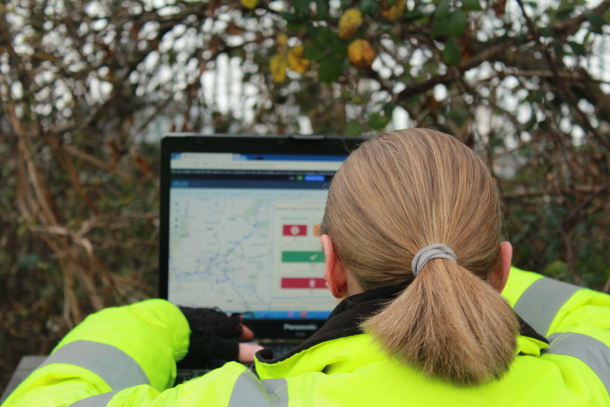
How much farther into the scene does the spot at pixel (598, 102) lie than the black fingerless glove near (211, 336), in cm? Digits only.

26.9

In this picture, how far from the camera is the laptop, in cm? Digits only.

61.2

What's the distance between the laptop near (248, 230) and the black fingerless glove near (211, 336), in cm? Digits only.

12.6

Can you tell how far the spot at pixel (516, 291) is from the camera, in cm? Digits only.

54.4

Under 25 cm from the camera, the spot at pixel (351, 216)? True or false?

False.

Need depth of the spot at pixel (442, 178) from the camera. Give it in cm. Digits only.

38.9

